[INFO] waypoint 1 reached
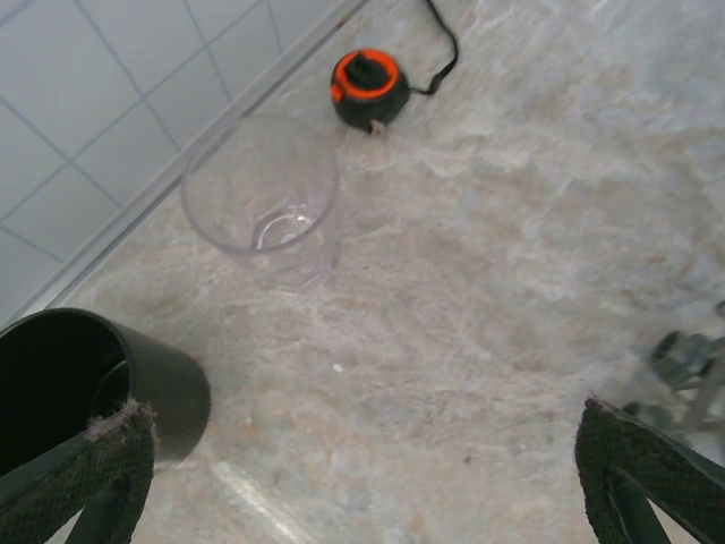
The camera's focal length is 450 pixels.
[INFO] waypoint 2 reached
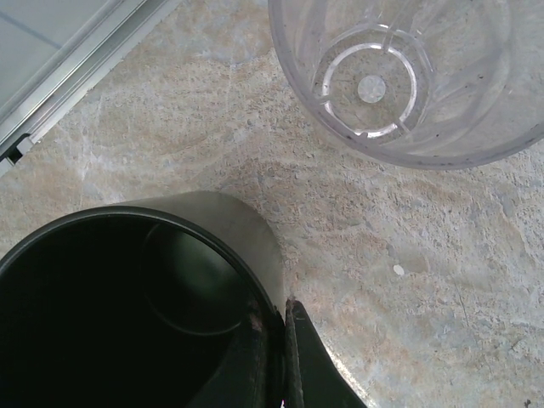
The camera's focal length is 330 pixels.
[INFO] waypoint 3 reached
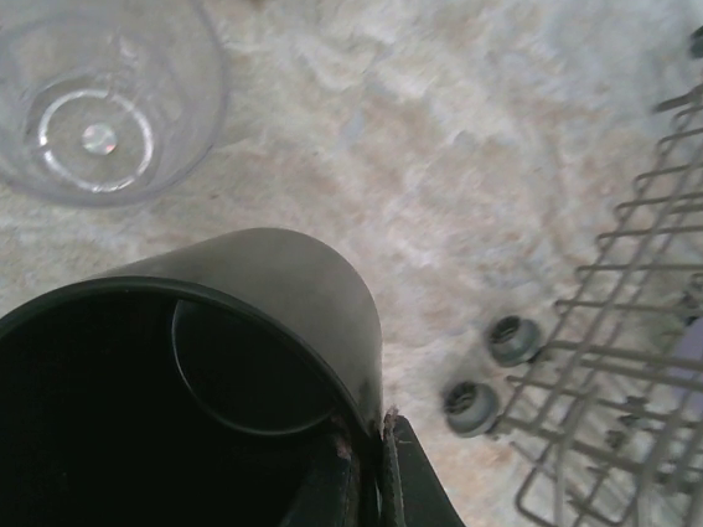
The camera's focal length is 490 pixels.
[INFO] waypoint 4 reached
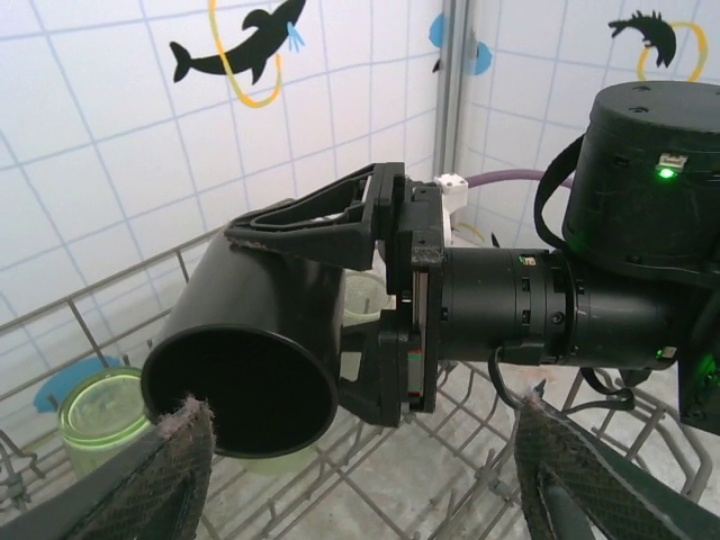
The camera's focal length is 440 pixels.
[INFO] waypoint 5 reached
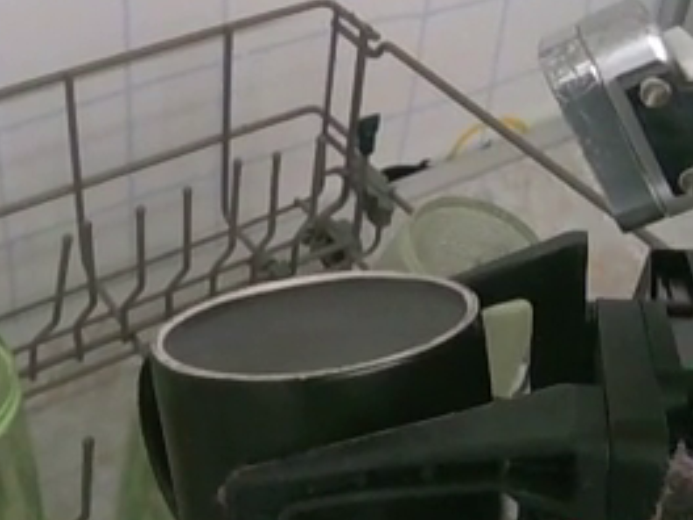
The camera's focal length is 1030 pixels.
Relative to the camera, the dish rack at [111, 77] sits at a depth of 54.3 cm.
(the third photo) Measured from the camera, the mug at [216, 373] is 16.5 cm away.
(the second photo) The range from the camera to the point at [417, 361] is 17.4 cm.
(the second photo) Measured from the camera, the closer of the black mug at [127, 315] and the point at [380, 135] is the black mug at [127, 315].
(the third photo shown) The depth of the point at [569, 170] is 36.0 cm.
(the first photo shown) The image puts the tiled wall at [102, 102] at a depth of 30.5 cm.
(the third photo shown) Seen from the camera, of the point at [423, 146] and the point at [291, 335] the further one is the point at [423, 146].
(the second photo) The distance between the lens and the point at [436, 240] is 16.9 cm.
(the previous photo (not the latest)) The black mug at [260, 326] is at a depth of 15.9 cm.
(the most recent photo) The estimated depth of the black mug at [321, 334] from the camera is 24.3 cm.
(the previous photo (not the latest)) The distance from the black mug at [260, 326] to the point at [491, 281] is 10.1 cm.
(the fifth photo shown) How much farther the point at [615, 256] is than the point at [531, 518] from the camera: 46.4 cm.
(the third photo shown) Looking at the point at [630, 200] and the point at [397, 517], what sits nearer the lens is the point at [397, 517].
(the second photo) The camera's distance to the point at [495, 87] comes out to 16.1 cm.
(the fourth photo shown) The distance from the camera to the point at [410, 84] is 66.5 cm.
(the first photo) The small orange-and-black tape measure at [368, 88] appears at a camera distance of 31.8 cm.
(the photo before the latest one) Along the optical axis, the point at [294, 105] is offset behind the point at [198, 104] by 8.1 cm.
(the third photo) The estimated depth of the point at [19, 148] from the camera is 21.4 cm.
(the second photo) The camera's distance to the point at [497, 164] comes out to 16.5 cm.
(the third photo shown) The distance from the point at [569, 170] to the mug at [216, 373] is 30.5 cm.
